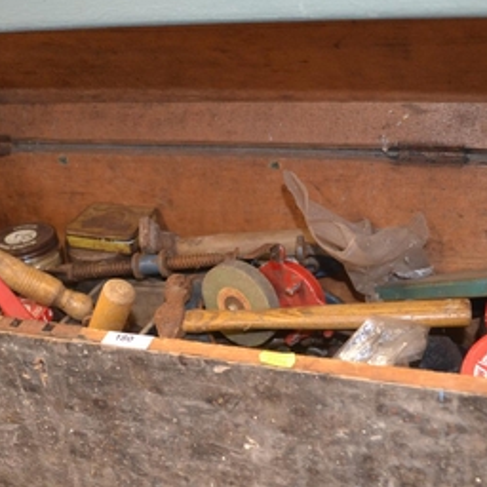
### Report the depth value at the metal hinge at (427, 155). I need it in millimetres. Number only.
1044

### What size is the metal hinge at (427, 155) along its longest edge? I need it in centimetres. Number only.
8.0

